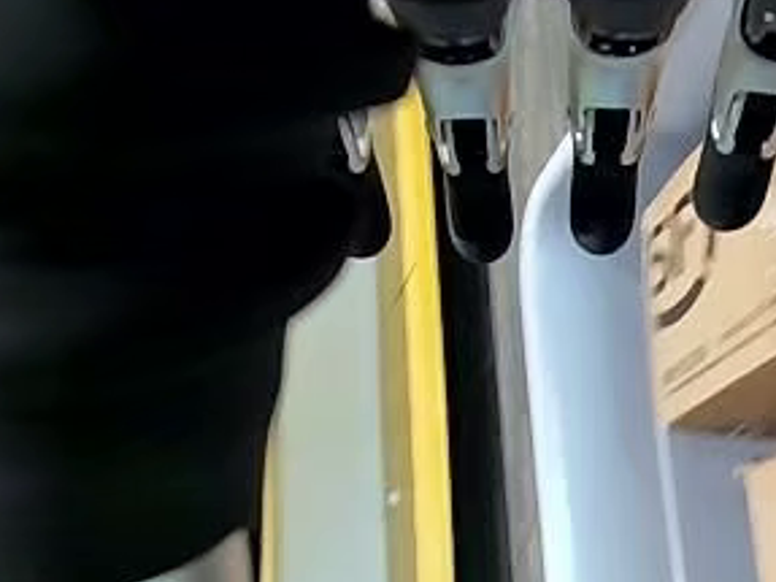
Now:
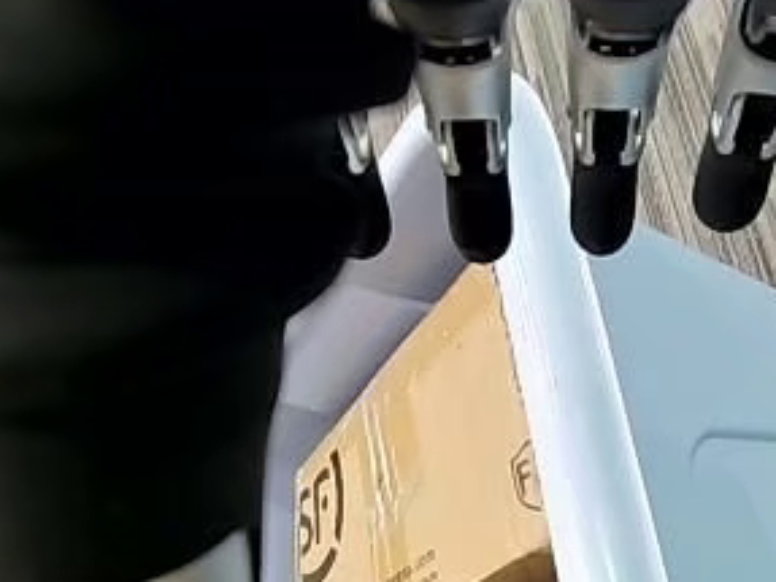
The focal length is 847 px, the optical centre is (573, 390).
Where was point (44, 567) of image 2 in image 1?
on the gripper
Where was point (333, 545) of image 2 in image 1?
[703, 269]
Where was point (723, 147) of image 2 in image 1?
on the gripper
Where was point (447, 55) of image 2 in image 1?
on the gripper
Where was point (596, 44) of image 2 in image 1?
on the gripper
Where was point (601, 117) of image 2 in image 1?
on the gripper
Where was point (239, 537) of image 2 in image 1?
on the gripper
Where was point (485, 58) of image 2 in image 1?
on the gripper
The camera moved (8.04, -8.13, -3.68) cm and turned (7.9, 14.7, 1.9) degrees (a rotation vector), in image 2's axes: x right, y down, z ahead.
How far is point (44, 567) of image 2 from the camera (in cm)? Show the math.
Same point in image 1: it moves with the camera, so can't triangulate
Depth by eye ≈ 5.9 cm
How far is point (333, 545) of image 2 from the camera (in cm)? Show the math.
Same point in image 1: (703, 269)
Lens distortion: small
With the camera's turn undone = (703, 269) rotated by (-7.9, -14.7, -1.9) degrees = (482, 387)
Shift in y = 387 − 545 = -158 px
Pixels from centre = 387 − 390 = -3 px
Depth = (focal length × move down − pixels from centre × move ahead) / shift = (847 × (-8.13) − (-3) × (-3.68)) / (-158) = (-6886.11 − 11.04) / (-158) = -6897.15 / (-158) = 43.7 cm
